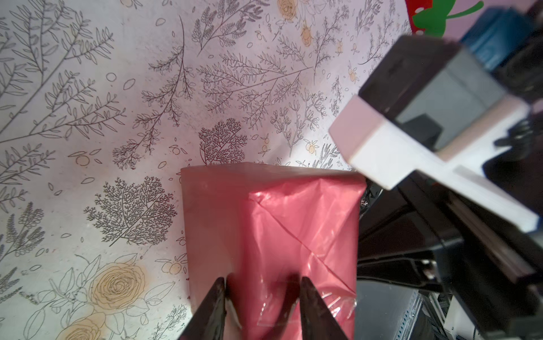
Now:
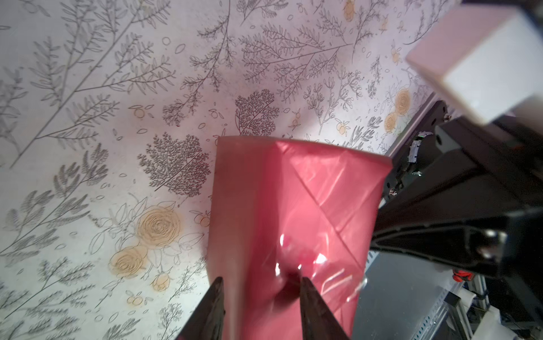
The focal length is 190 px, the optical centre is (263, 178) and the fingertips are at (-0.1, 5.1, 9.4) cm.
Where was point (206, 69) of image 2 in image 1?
[162, 104]
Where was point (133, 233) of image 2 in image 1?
[85, 301]
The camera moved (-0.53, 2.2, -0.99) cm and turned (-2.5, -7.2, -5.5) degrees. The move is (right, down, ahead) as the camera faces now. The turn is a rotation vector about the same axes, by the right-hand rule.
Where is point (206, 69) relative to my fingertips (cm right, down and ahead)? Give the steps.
In image 1: (162, 104)
Lens distortion: small, but non-square pixels can throw off triangulation
Depth by eye ≈ 18.2 cm
Right of the camera ≈ -5.5 cm
Down from the camera ≈ -9.7 cm
Offset = (right, down, depth) − fingertips = (-5.5, -9.7, 18.2) − (-0.1, 5.1, 9.4) = (-5.4, -14.8, 8.8) cm
Between the fingers? no
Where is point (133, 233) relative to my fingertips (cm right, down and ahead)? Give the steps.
In image 1: (85, 301)
Lens distortion: small, but non-square pixels can throw off triangulation
Depth by eye ≈ 18.0 cm
Right of the camera ≈ -12.3 cm
Down from the camera ≈ 4.8 cm
Offset = (right, down, depth) − fingertips = (-12.3, 4.8, 18.0) − (-0.1, 5.1, 9.4) = (-12.2, -0.3, 8.6) cm
Between the fingers? no
